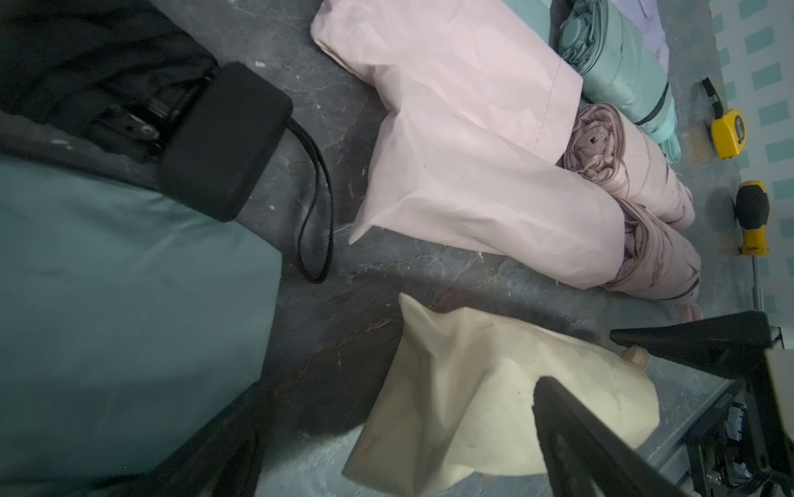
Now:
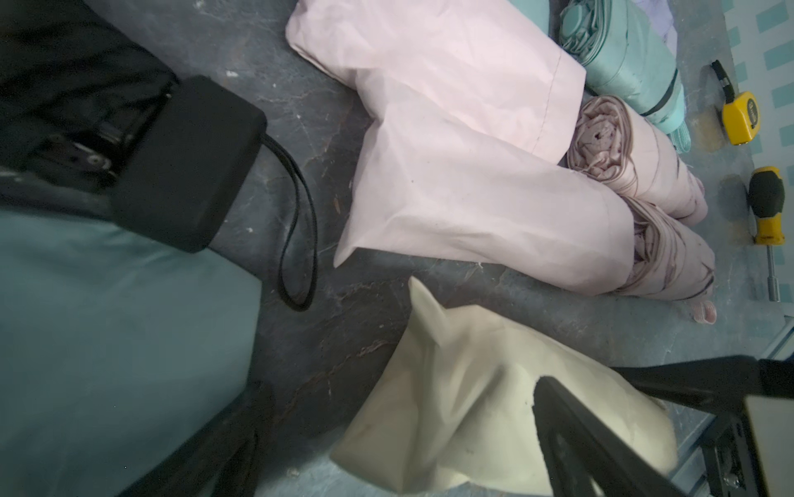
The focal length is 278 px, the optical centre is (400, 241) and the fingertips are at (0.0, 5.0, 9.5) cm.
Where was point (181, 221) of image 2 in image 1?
[218, 190]
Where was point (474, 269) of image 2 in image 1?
[475, 259]
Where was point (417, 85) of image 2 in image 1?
[429, 83]
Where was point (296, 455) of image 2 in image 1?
[307, 418]
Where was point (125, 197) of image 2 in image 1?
[171, 165]
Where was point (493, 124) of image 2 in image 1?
[496, 124]
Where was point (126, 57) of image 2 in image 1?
[176, 41]
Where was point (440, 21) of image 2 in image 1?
[450, 26]
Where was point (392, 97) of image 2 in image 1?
[407, 90]
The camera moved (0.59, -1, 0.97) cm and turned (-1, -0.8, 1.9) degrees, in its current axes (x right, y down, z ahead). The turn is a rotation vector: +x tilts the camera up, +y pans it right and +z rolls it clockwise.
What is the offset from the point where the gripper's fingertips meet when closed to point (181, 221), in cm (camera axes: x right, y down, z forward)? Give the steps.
In image 1: (218, 190)
Lens distortion: small
Corrected for the turn = (218, 190) rotated by (1, 0.8, -1.9) degrees = (221, 191)
Shift in x = 221 − 181 = 40 px
Pixels from centre = 221 − 400 = -179 px
Depth = (focal length × move right − pixels from centre × move ahead) ÷ shift = (278 × 0.59 − (-179) × 0.97) ÷ 40 = (164.02 − (-173.63)) ÷ 40 = 337.65 ÷ 40 = 8.4 cm
Right of the camera = (x − centre x) × depth ÷ focal length = (181 − 400) × 8.4 ÷ 278 = -6.6 cm
Down from the camera = (y − centre y) × depth ÷ focal length = (221 − 241) × 8.4 ÷ 278 = -0.6 cm
Offset = (right, down, depth) − fingertips = (-6.6, -0.6, 8.4) − (0.0, 5.0, 9.5) = (-6.6, -5.6, -1.1) cm
Would closing now pinch that exact spot? no
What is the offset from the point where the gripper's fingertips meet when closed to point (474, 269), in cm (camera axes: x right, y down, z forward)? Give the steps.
In image 1: (475, 259)
Lens distortion: small
Corrected for the turn = (475, 259) rotated by (1, 0.8, -1.9) degrees = (480, 252)
Shift in y = 252 − 269 = -17 px
Pixels from centre = 252 − 241 = 11 px
Depth = (focal length × move down − pixels from centre × move ahead) ÷ shift = (278 × (-1) − 11 × 0.97) ÷ (-17) = (-278 − 10.67) ÷ (-17) = -288.67 ÷ (-17) = 17.0 cm
Right of the camera = (x − centre x) × depth ÷ focal length = (474 − 400) × 17.0 ÷ 278 = 4.5 cm
Down from the camera = (y − centre y) × depth ÷ focal length = (269 − 241) × 17.0 ÷ 278 = 1.7 cm
Offset = (right, down, depth) − fingertips = (4.5, 1.7, 17.0) − (0.0, 5.0, 9.5) = (4.5, -3.3, 7.5) cm
Would closing now pinch that exact spot? no
